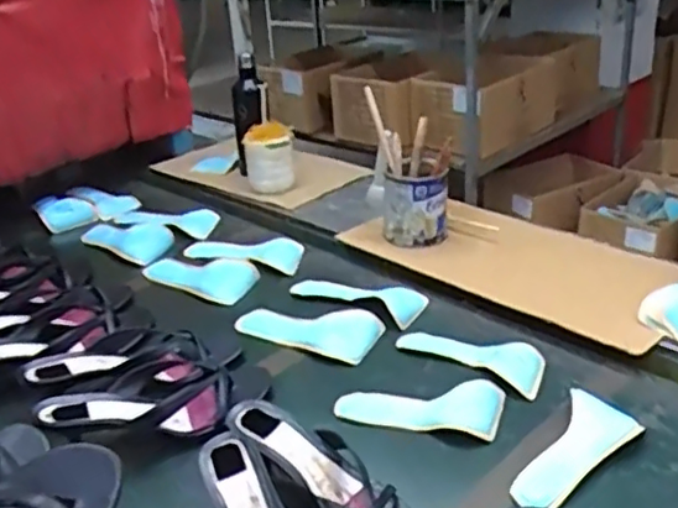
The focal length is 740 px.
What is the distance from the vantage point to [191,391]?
85.0cm

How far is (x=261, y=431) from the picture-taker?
76.2cm

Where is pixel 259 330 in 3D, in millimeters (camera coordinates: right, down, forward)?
(-110, 106, 1024)

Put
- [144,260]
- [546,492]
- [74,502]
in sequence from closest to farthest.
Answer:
[74,502]
[546,492]
[144,260]

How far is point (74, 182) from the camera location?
61.53 inches

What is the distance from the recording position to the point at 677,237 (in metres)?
2.702

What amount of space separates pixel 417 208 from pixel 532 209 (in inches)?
72.41

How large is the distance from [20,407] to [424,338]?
50.3 cm

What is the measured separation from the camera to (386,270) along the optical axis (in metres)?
1.212

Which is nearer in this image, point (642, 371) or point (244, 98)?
point (642, 371)

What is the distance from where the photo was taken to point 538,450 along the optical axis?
0.769 metres

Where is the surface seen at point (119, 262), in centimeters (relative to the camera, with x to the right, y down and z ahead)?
(-38.3, 1.5, 129.4)

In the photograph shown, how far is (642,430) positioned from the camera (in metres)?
0.772

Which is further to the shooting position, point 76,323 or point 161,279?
point 161,279

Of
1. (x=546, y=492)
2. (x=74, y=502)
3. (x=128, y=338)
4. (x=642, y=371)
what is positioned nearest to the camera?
(x=74, y=502)

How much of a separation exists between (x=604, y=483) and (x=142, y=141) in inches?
50.36

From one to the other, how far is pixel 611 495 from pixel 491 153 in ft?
6.573

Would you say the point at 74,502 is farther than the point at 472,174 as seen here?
No

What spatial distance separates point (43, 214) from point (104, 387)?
68.2 cm

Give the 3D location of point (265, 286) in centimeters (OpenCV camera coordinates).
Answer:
(-11.5, 5.0, 116.6)

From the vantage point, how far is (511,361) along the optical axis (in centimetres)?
91.7

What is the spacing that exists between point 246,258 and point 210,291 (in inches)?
5.51

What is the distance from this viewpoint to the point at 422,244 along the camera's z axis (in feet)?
3.922
